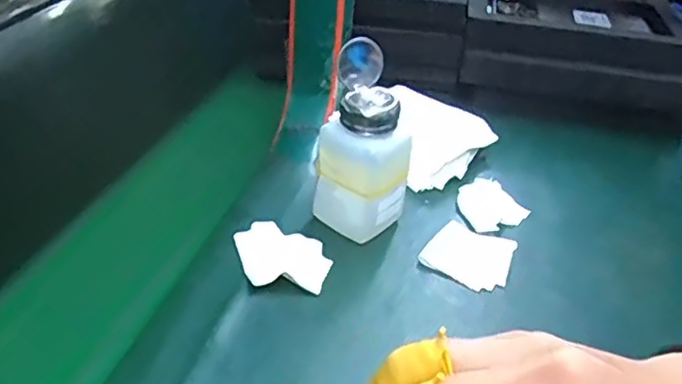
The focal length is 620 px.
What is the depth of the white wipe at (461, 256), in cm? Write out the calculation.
Edges: (421, 250), (507, 279)
Physical size: about 6.5 cm
Size in the image = sqrt((507 - 421)^2 + (279 - 250)^2) = 91 px
Depth = focal length * physical size / size in the image = 620 * 6.5 / 91 = 44.3 cm
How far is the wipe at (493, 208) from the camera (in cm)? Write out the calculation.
Edges: (468, 183), (515, 226)
Physical size: about 5.1 cm
Size in the image = sqrt((515 - 468)^2 + (226 - 183)^2) = 64 px
Depth = focal length * physical size / size in the image = 620 * 5.1 / 64 = 49.4 cm
